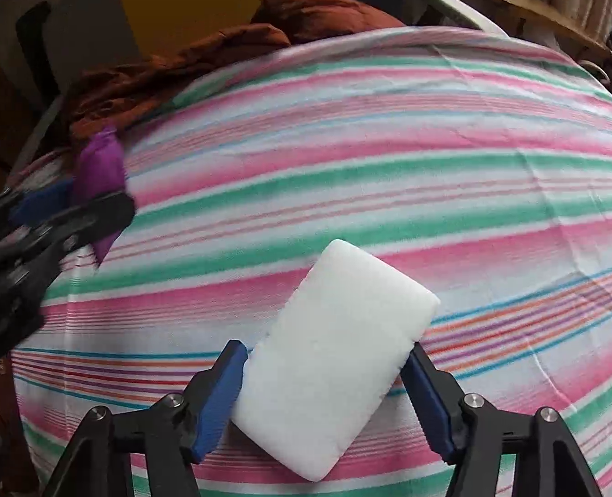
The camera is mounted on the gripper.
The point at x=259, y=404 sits 10 cm from the camera.
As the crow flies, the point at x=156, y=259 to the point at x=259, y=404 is 14 cm.
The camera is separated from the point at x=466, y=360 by 13 cm.
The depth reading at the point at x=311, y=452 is 9 cm.
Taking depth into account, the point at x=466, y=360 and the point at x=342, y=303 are 8 cm apart.
